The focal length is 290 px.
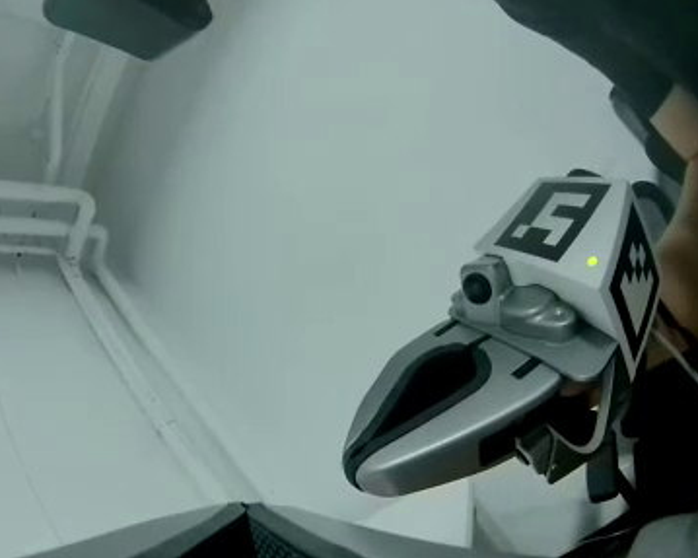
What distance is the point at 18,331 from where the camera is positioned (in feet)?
2.336

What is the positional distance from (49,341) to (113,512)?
820 mm

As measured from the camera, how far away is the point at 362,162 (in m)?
1.204

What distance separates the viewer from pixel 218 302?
1.334 meters

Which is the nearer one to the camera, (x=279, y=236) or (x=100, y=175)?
(x=279, y=236)

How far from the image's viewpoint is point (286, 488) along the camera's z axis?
3.124ft

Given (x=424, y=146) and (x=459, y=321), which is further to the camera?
(x=424, y=146)

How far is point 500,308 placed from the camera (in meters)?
0.165

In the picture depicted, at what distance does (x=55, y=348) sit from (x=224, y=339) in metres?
0.797

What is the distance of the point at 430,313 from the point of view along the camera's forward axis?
1069mm

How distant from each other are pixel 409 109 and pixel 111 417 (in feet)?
5.421

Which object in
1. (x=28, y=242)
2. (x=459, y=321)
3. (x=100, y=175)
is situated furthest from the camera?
(x=100, y=175)

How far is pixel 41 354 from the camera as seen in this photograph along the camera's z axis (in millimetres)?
726

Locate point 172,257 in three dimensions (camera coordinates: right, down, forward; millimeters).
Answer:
(-948, -162, 1447)

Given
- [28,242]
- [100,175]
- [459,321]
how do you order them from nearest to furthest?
[459,321] < [28,242] < [100,175]

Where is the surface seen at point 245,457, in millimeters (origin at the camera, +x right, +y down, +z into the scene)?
(-374, 705, 966)

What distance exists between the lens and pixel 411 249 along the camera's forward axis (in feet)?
3.667

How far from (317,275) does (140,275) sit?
1.161 metres

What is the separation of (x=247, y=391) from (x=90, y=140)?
2.053 m

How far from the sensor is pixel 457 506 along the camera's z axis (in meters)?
0.795

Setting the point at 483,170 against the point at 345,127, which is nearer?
the point at 483,170

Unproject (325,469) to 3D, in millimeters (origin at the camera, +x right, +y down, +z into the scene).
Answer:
(-50, 737, 1010)

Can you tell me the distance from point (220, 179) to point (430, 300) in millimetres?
1118
